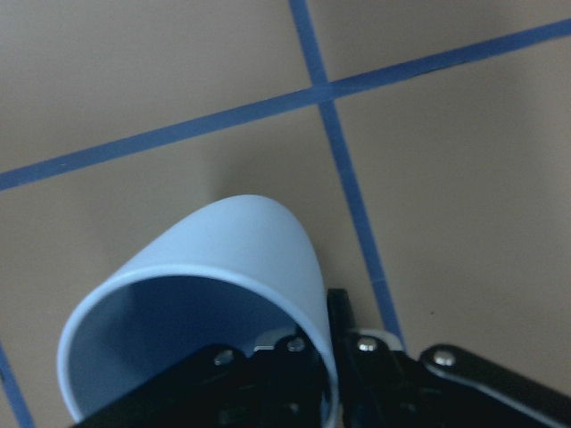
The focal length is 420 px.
Depth check: which is nearer the camera, the spot at pixel (349, 409) or the spot at pixel (417, 406)? Reply in plain English.
That's the spot at pixel (417, 406).
Need depth of the spot at pixel (531, 368) from the camera. A rough figure will do. Reply in plain English.
Estimated at 263 millimetres.
distance camera the spot at pixel (24, 240)
A rough figure will do. Reply in plain English.
245 millimetres, roughly.
the depth at the spot at pixel (32, 390)? A rough figure will do. Reply in plain English.
It's 257 millimetres away.
Find the distance between the spot at pixel (361, 239) and the camera. A rough figure will do. Reply in plain English.
Close to 250 millimetres.
What's the depth to the spot at pixel (430, 209)? A rough figure will do. Reply in plain English.
Estimated at 249 millimetres.
